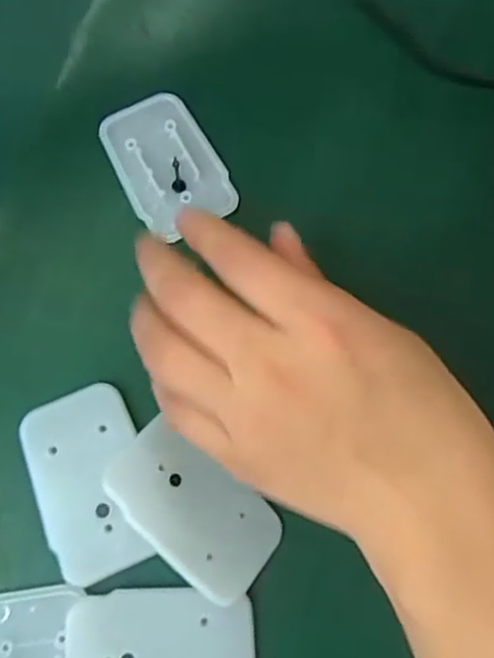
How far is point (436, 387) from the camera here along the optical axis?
203 mm

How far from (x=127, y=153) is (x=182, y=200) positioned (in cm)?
3.5

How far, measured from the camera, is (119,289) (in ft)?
0.974

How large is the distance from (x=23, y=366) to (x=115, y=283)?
54 mm

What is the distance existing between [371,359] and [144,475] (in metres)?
0.110

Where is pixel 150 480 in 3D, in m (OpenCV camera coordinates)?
(-0.037, 0.057, 0.260)

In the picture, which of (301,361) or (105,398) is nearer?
(301,361)

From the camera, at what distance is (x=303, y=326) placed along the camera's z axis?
0.647 ft

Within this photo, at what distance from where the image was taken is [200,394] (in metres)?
0.212

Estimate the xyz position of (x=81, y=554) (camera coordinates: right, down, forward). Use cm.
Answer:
(-6.3, 8.4, 25.8)

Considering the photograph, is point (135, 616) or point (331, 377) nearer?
point (331, 377)

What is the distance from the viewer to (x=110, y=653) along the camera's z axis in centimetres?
25.5

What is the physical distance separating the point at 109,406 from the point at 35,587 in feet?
0.234

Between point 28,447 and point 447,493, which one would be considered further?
point 28,447

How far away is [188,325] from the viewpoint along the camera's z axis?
209 mm

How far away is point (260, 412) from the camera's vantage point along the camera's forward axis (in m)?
0.205

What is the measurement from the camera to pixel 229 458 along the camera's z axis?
216mm

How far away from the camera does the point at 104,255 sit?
300 millimetres

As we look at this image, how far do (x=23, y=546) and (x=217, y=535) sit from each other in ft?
0.249

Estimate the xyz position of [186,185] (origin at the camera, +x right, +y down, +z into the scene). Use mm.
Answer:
(-28, -67, 290)

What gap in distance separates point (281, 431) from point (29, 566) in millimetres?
126
